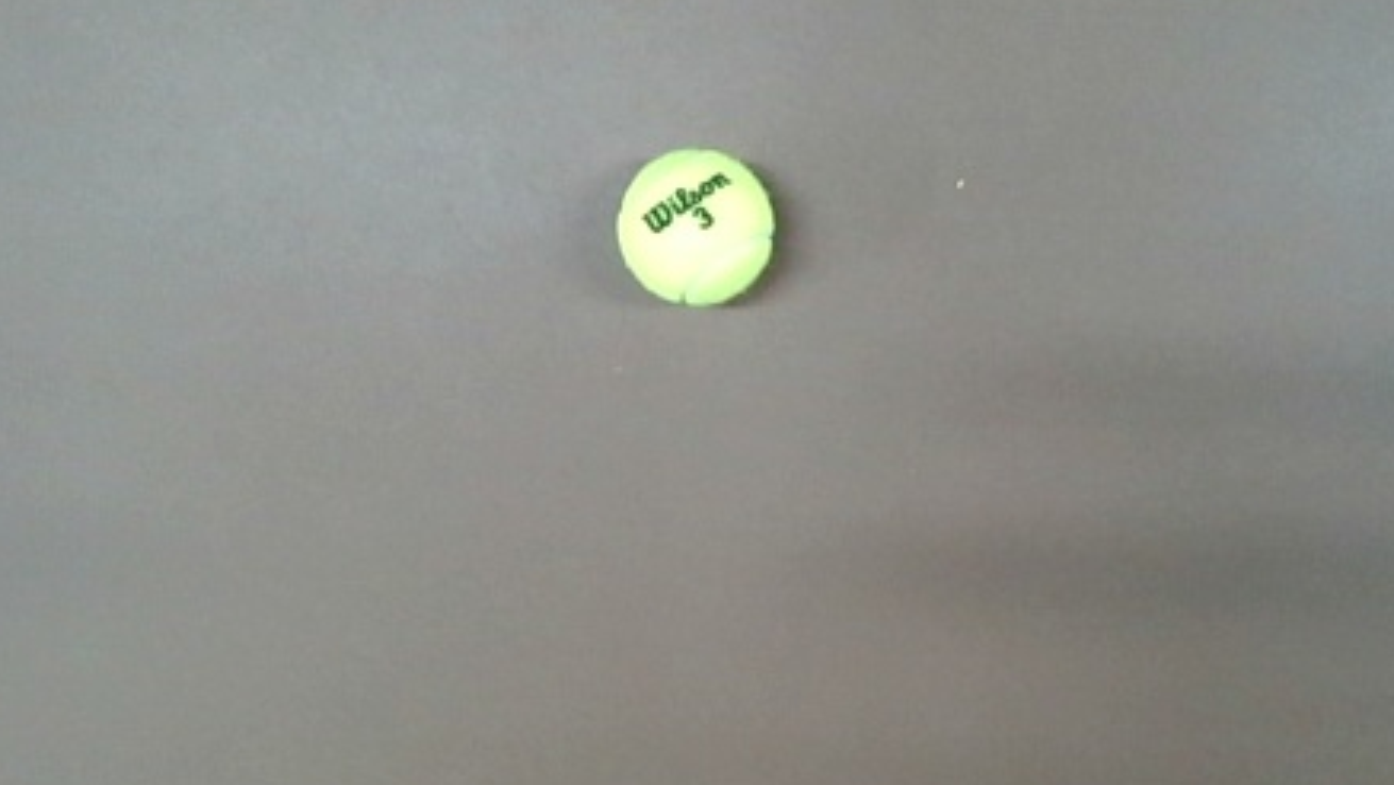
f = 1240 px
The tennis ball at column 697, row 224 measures 7 cm across.
